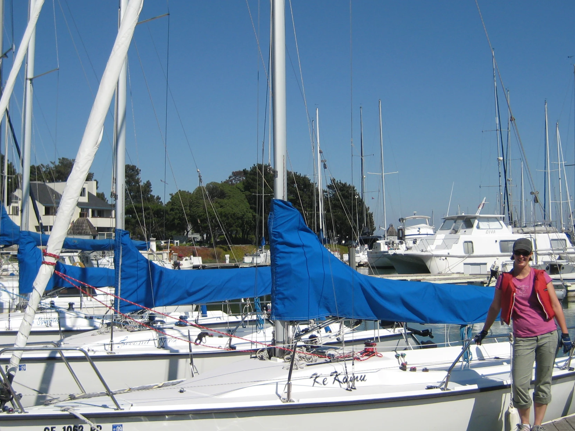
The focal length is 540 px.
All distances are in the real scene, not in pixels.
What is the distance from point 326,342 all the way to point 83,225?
43707 millimetres

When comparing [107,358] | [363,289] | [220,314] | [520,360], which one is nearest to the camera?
[520,360]

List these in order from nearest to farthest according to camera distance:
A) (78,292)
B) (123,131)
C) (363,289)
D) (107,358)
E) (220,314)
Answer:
(363,289), (107,358), (123,131), (220,314), (78,292)

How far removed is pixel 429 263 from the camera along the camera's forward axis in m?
30.7

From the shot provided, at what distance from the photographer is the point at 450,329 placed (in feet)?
51.6

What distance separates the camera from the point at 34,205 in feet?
46.9

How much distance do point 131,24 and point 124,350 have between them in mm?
5601

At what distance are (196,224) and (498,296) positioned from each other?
4984 cm

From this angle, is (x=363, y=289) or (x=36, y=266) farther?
(x=36, y=266)

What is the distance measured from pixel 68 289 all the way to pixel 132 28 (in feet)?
57.3

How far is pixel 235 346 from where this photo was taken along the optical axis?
969 cm

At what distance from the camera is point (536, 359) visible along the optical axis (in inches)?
230

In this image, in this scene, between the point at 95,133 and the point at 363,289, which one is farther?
the point at 363,289

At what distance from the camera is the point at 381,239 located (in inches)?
1644

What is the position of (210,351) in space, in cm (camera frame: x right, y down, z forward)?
(-131, 235, 937)

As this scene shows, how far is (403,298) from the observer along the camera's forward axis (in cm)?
716

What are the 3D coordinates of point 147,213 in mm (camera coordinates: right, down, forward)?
(-14453, -222, 56617)

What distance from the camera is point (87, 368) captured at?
9255 mm

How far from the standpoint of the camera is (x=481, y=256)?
97.9 feet

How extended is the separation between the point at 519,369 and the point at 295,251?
296 cm

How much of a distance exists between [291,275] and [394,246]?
2997 centimetres

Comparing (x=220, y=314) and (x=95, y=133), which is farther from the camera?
(x=220, y=314)

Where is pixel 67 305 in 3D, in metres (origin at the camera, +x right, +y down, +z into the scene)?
(-5.94, 2.44, 14.84)
